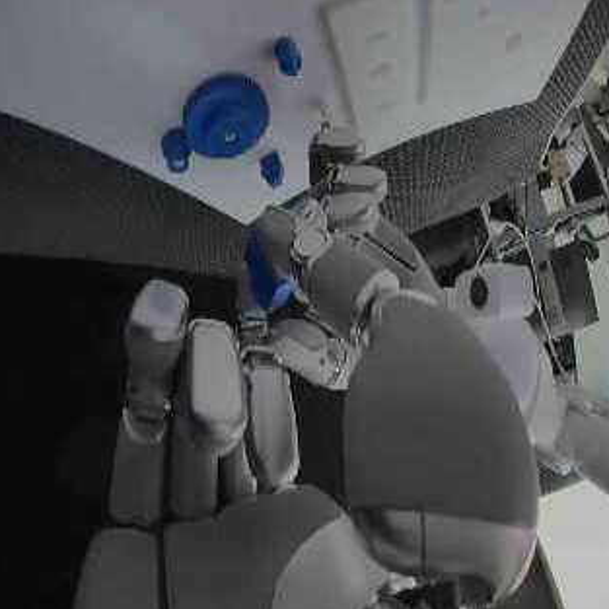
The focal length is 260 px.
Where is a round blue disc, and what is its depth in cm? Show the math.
Location: (226, 113)
Opposite edges: (225, 74), (225, 158)
Span in pixels = 158 - 74 = 84 px
Actual span ≈ 4.7 cm
Depth = focal length · actual span / span in pixels = 260 · 4.7 / 84 = 14.5 cm
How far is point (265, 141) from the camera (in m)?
0.197
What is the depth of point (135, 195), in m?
0.201
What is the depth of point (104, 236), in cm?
23.0
